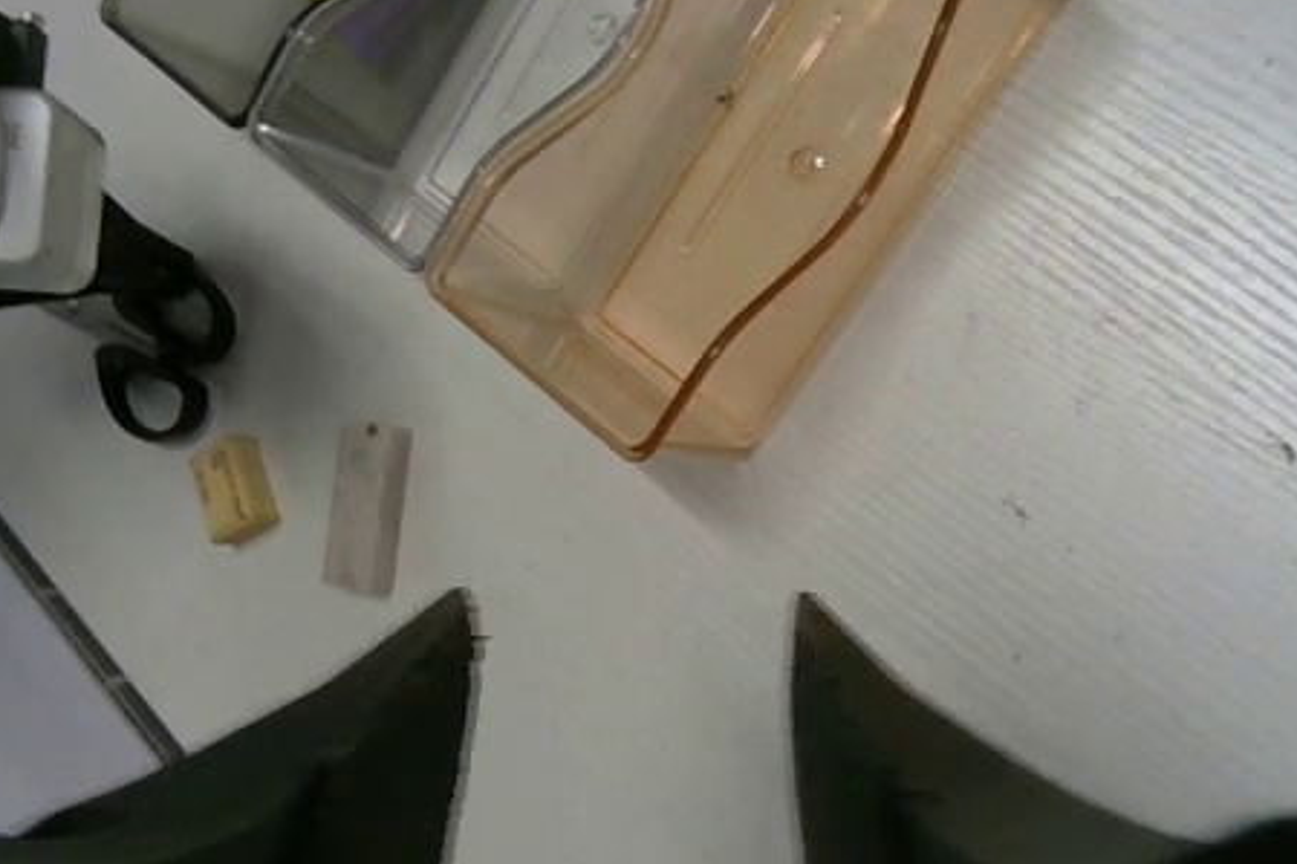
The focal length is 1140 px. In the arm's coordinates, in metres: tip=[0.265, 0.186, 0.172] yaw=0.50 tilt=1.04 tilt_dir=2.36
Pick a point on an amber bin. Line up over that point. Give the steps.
Amber bin: pixel (662, 249)
Spot straight below the gripper: (930, 604)
Gap right in the picture ≈ -0.076 m
Gap up in the picture ≈ 0.102 m
Picture right, in the arm's axes = (cos(yaw), sin(yaw)) = (cos(0.50), sin(0.50)) = (0.878, 0.479)
Picture up, in the arm's axes = (-sin(yaw), cos(yaw)) = (-0.479, 0.878)
Move = gap right * picture right + gap up * picture up = -0.076 * (0.878, 0.479) + 0.102 * (-0.479, 0.878) = (-0.116, 0.053) m
New position = tip + move = (0.265, 0.186) + (-0.116, 0.053) = (0.149, 0.239) m
Length of the move = sqrt((-0.116)^2 + 0.053^2) = 0.128 m
Lined up before moving (within 0.02 m)? 0.128 >= 0.02, so no
